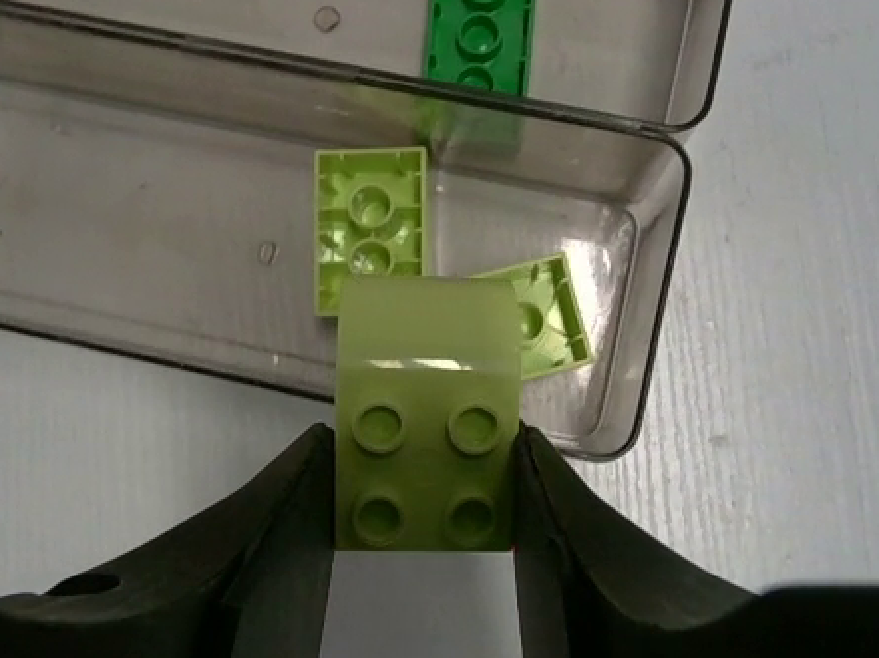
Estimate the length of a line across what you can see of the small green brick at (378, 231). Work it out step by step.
Actual size: about 3.1 cm
Endpoints: (317, 231), (426, 231)
Apparent size = 426 - 317 = 109 px
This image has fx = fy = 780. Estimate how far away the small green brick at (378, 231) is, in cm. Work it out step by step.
Distance from the camera = focal length * actual size / apparent size = 780 * 3.1 / 109 = 22.2 cm
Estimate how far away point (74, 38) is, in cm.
20.1
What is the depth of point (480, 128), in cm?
20.3
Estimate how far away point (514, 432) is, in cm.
13.4
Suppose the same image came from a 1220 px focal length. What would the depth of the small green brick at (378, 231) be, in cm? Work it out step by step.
Distance from the camera = focal length * actual size / apparent size = 1220 * 3.1 / 109 = 34.7 cm
